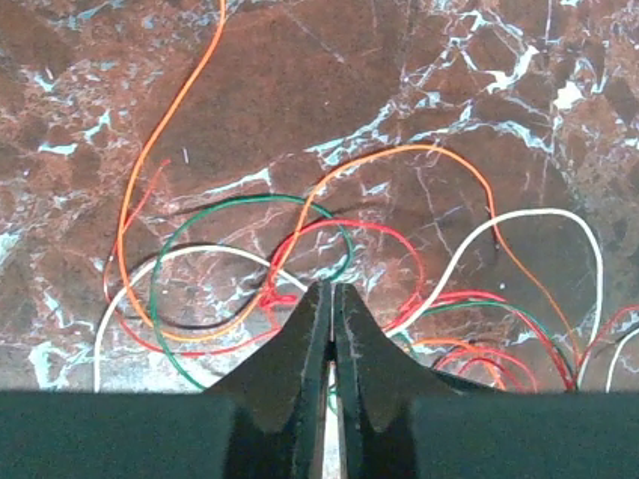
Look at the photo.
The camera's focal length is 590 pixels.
How far into the scene is the spot at (495, 42), counting from the camera? around 12.8 in
Which is at less depth: the spot at (385, 384) or the spot at (413, 115)? the spot at (385, 384)
How far does the spot at (91, 148) sit from the spot at (495, 42)? around 8.7 in
depth of the spot at (74, 250) around 10.3 in
Distance of the spot at (128, 172) from the lens? around 10.4 in
How far is the spot at (306, 166) from where the picture was taken? around 11.6 in
